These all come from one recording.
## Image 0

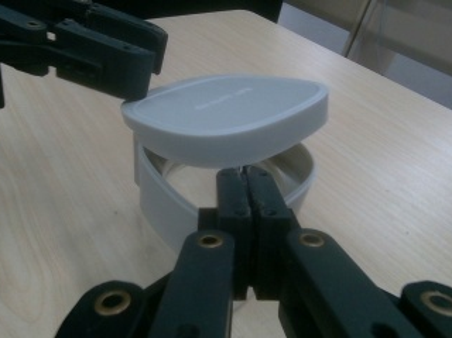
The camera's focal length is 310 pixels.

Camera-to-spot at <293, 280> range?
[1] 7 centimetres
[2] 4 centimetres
1
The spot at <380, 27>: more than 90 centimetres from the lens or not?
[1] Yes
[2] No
1
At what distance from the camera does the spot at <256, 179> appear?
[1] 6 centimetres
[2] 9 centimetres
2
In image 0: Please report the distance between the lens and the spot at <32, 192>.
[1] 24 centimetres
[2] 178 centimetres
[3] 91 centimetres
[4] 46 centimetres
1
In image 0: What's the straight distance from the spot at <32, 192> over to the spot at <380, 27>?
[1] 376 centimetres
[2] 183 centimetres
2
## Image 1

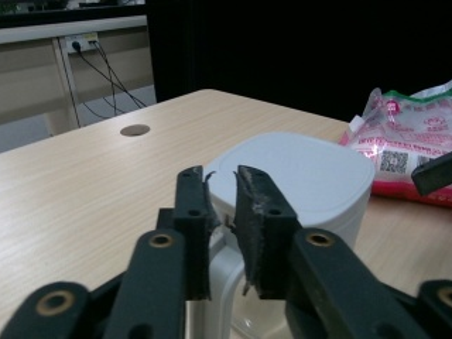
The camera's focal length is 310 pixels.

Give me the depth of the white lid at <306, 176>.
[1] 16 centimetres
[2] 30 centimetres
1
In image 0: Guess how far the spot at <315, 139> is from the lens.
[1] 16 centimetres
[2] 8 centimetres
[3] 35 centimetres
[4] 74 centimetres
3
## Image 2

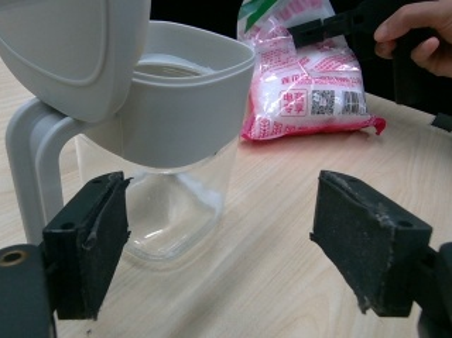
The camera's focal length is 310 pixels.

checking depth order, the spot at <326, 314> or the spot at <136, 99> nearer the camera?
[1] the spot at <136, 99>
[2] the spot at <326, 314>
1
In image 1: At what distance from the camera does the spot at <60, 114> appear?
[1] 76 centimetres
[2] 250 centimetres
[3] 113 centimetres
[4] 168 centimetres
4
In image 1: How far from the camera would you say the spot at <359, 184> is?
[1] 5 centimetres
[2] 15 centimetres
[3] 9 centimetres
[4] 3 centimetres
2
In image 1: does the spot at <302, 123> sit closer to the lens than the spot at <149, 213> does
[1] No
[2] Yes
1
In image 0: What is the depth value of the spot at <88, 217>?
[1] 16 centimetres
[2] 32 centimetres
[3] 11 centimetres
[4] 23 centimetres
4
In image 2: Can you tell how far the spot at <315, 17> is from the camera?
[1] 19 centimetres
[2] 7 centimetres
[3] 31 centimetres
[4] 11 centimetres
3
